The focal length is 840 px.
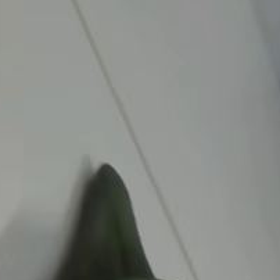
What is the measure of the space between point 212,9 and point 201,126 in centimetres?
19.4

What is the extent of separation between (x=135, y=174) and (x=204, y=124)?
16.9 centimetres

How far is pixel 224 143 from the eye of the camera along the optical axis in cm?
58.4

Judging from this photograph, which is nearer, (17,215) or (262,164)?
(17,215)

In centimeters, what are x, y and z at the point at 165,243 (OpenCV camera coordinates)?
(1.2, 4.8, 39.5)

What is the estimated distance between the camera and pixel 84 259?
0.938 ft

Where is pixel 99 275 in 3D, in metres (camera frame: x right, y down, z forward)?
(-0.014, 0.046, 0.289)

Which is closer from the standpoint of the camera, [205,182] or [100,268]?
[100,268]

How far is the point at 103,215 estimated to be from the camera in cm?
30.7

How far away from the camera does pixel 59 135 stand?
31.2cm

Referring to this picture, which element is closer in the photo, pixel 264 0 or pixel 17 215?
pixel 17 215

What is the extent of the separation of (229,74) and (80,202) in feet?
1.297

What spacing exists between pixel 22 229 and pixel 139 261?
6.9cm

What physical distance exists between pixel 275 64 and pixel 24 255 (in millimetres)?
728

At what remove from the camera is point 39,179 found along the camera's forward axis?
28.1 cm

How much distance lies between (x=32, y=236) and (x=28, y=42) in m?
0.083

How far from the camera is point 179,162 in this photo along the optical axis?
462 millimetres

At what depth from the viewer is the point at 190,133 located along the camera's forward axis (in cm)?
50.6

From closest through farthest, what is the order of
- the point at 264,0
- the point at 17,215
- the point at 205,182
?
1. the point at 17,215
2. the point at 205,182
3. the point at 264,0

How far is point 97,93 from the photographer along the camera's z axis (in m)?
0.372

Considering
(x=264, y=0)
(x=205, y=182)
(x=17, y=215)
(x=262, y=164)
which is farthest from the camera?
(x=264, y=0)

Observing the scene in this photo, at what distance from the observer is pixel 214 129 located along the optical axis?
56.9 cm

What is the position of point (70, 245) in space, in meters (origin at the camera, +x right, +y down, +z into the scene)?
(-0.024, 0.036, 0.289)
